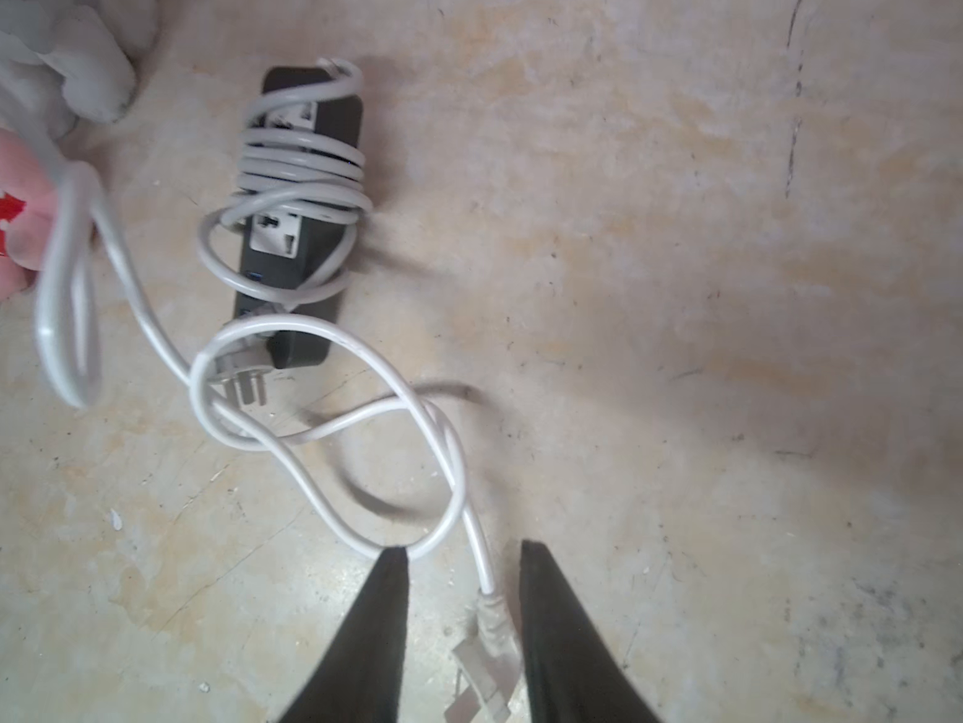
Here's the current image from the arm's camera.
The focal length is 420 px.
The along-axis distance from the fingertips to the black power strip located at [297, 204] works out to seventeen centimetres.
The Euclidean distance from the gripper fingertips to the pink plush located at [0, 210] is forty-three centimetres.
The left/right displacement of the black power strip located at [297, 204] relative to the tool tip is nine centimetres left.
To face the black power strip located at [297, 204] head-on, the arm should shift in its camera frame up.
